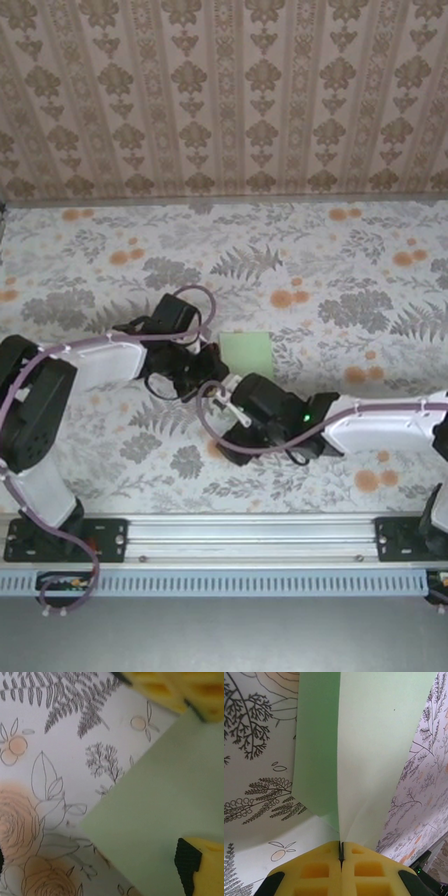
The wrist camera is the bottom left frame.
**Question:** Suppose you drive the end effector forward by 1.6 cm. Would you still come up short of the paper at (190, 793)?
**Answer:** Yep

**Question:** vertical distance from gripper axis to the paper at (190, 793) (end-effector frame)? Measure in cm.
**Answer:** 1.0 up

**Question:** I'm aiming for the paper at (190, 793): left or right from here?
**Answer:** right

